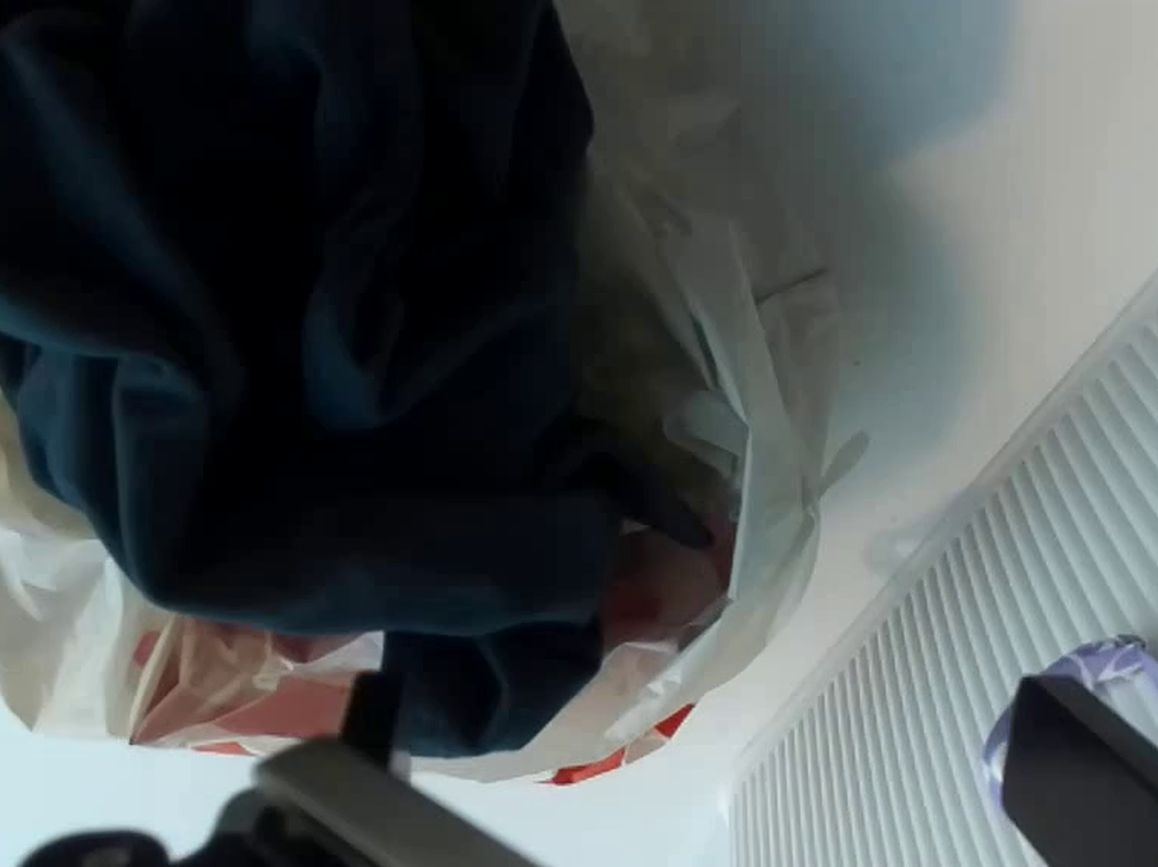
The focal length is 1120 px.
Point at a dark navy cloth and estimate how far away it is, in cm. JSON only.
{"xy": [242, 188], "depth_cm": 25.6}
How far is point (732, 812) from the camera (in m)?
0.435
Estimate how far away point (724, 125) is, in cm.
31.0
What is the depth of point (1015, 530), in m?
0.327
